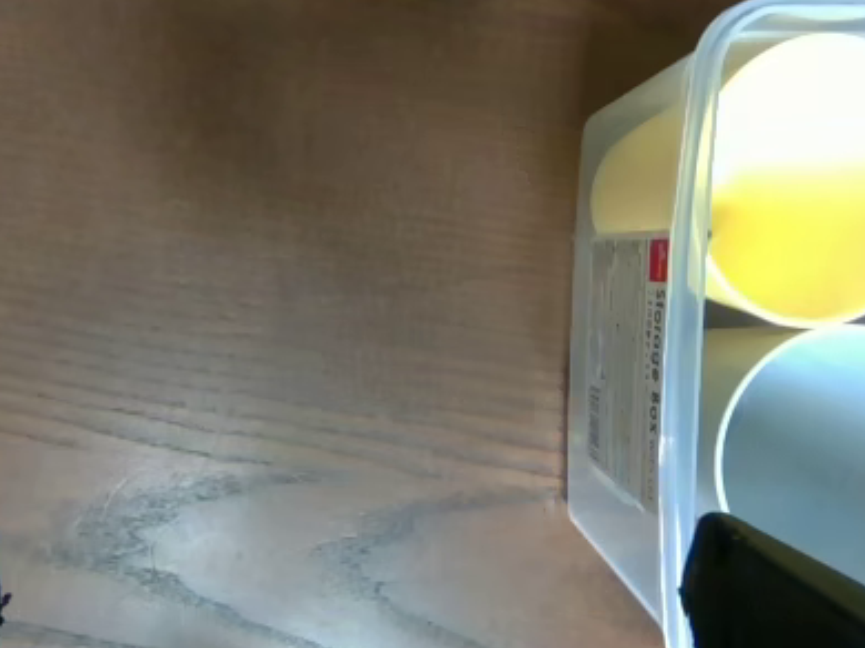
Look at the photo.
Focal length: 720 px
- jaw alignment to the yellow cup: Right: 15.6 cm, up: 0.9 cm.
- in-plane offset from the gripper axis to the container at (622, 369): Right: 9.3 cm, down: 4.6 cm.
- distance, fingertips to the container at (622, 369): 16.1 cm.
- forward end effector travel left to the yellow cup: 14.9 cm.
